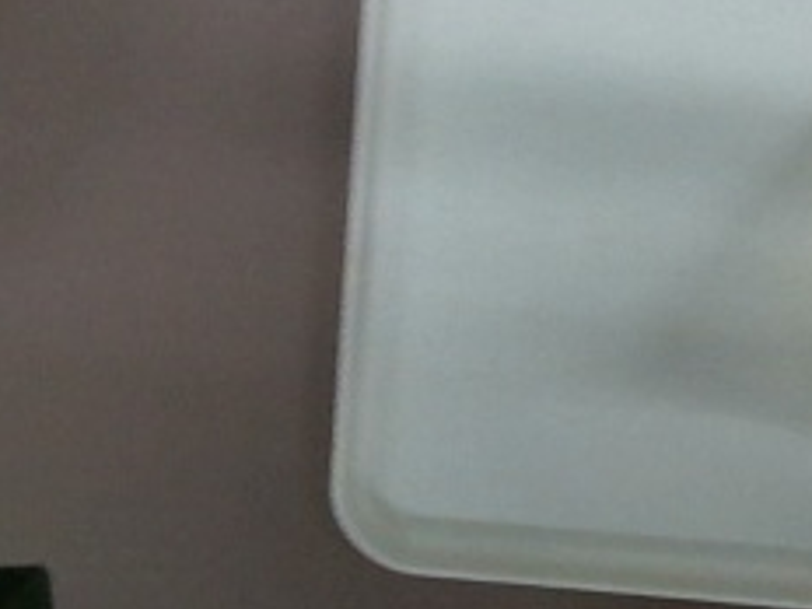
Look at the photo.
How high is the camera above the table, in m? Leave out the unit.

0.451

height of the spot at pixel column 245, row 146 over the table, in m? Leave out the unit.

0.000

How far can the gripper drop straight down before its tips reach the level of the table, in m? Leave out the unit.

0.305

